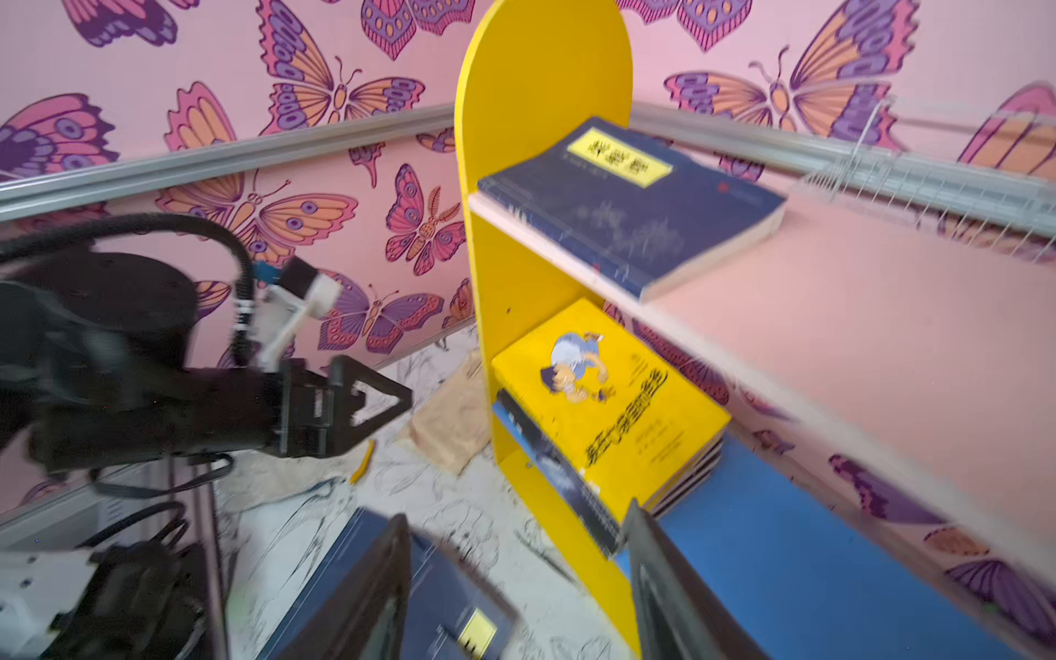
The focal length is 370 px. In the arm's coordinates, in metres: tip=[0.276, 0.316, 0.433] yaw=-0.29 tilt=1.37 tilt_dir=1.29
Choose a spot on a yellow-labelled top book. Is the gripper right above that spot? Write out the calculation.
Yellow-labelled top book: pixel (628, 420)
Where the gripper would land: (516, 573)
Offset right in the image ≈ 0.106 m
Offset up in the image ≈ 0.186 m
Image right, in the arm's axes = (cos(yaw), sin(yaw)) = (cos(-0.29), sin(-0.29)) = (0.958, -0.286)
Image up, in the arm's axes = (-sin(yaw), cos(yaw)) = (0.286, 0.958)
Move = offset right × image right + offset up × image up = 0.106 × (0.958, -0.286) + 0.186 × (0.286, 0.958) = (0.155, 0.148) m
Target = tip + move = (0.276, 0.316) + (0.155, 0.148) = (0.431, 0.464) m
Length of the move = √(0.155² + 0.148²) = 0.214 m
Lined up (within 0.02 m)? 0.214 ≥ 0.02, so no
